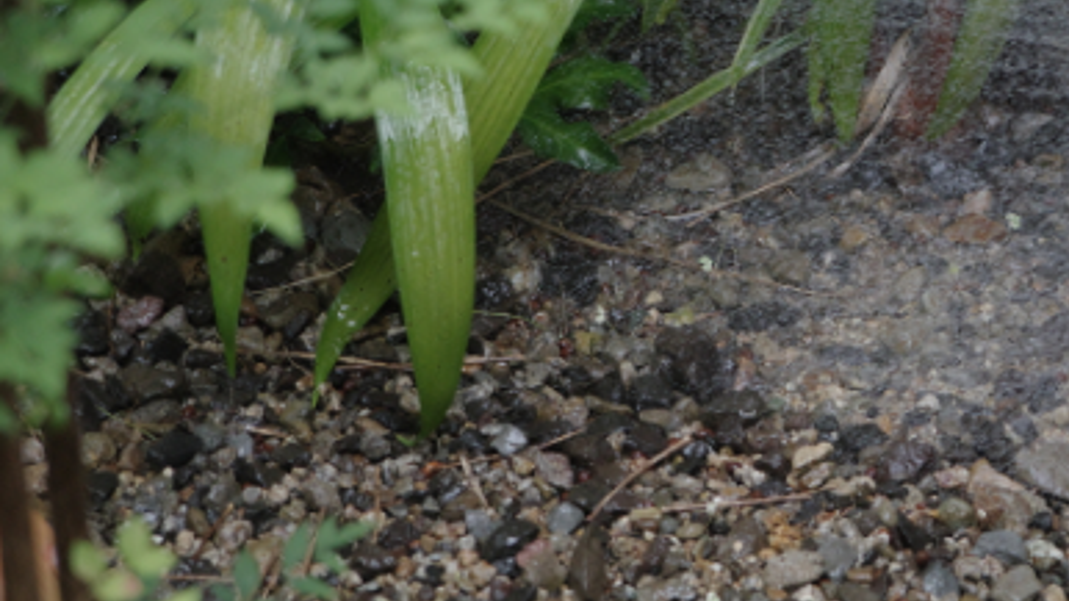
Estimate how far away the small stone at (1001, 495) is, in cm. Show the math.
Edges: (973, 463), (1043, 510)
Actual span ≈ 3.7 cm
Span in pixels = sqrt((1043 - 973)^2 + (510 - 463)^2) = 84 px
Focal length ≈ 8010 px
Depth = focal length * actual span / span in pixels = 8010 * 3.7 / 84 = 352.8 cm
